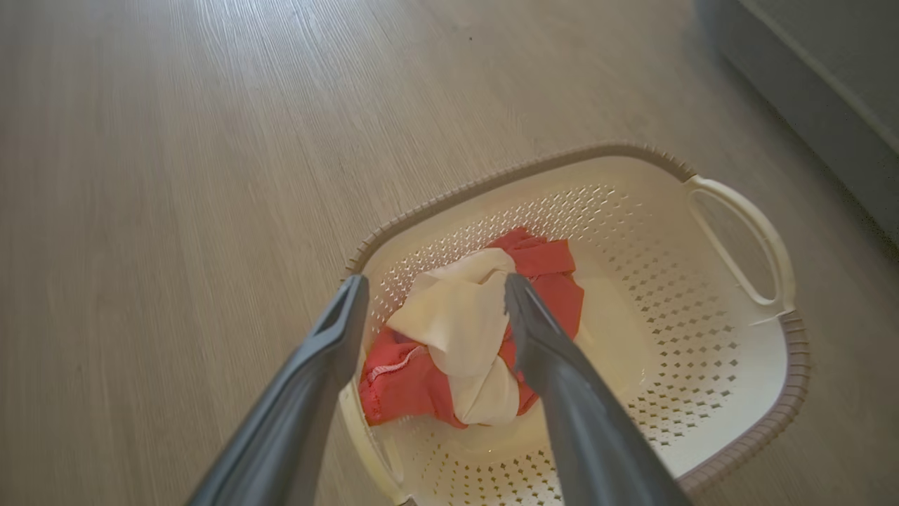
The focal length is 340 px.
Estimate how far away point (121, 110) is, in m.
0.522
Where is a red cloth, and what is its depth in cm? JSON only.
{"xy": [404, 385], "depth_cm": 24.3}
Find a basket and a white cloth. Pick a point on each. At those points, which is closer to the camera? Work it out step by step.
Basket: pixel (694, 345), depth ≈ 30.1 cm
White cloth: pixel (451, 317), depth ≈ 26.9 cm
Comparison: 26.9 < 30.1
Closer: white cloth
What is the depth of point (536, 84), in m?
0.499
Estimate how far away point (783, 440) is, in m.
0.326
